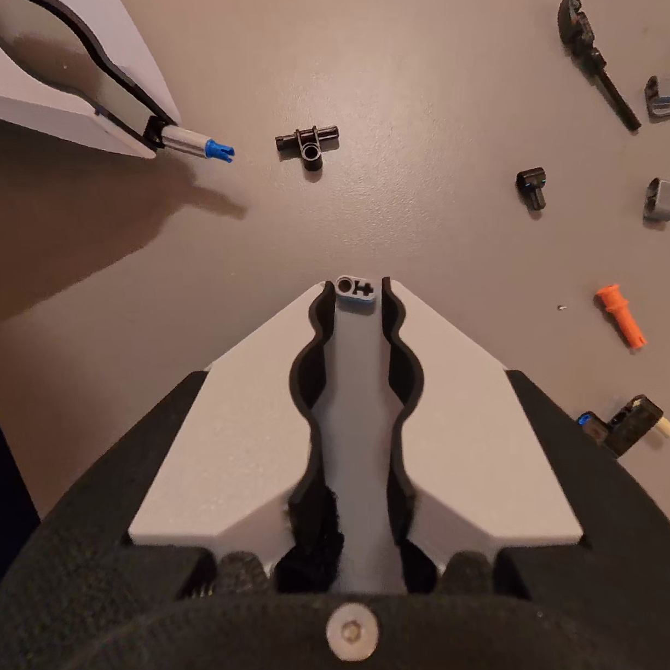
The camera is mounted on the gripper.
Check whether the distance from the camera to the point at (235, 176) exceeds 33 centimeters. (Y/N) Answer: N.
Compare the point at (271, 160) with the point at (44, 104): which one is closer to the camera? Answer: The point at (44, 104).
At what distance from the camera does the point at (479, 217) appear? Answer: 16.4 centimeters.
Which is nearest the camera out of the point at (560, 239) and the point at (255, 359)? Answer: The point at (255, 359).
Estimate the real-world distance between the point at (235, 176) and the point at (44, 104). Answer: 6.3 centimeters.
